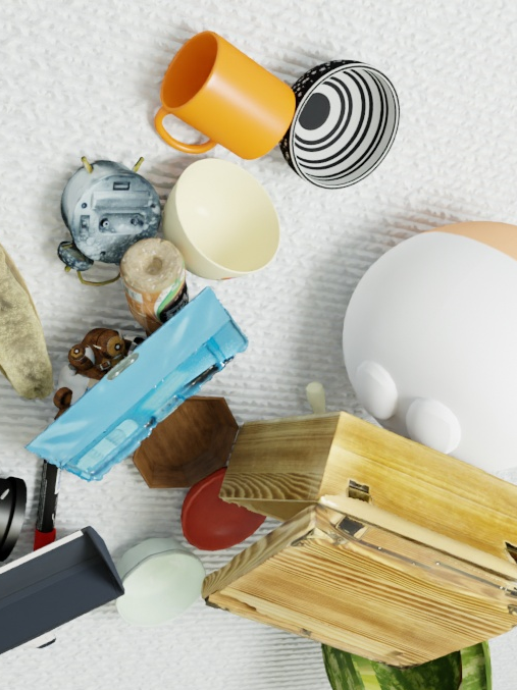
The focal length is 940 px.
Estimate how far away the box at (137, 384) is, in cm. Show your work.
Endpoints: (57, 467), (228, 312)
Real size ≈ 23.0 cm
Apparent size = √((228 − 57)² + (467 − 312)²) = 231 px
Depth = focal length × real size ÷ apparent size = 940 × 23.0 ÷ 231 = 93.6 cm
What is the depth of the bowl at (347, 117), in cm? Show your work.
Endpoints: (339, 60), (339, 188)
Real size ≈ 12.3 cm
Apparent size = 188 − 60 = 128 px
Depth = focal length × real size ÷ apparent size = 940 × 12.3 ÷ 128 = 90.3 cm
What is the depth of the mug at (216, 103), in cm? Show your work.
Endpoints: (168, 64), (278, 143)
Real size ≈ 12.3 cm
Apparent size = √((278 − 168)² + (143 − 64)²) = 135 px
Depth = focal length × real size ÷ apparent size = 940 × 12.3 ÷ 135 = 85.6 cm
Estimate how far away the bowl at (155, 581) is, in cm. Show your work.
Endpoints: (119, 574), (206, 574)
Real size ≈ 10.5 cm
Apparent size = 206 − 119 = 87 px
Depth = focal length × real size ÷ apparent size = 940 × 10.5 ÷ 87 = 113.4 cm
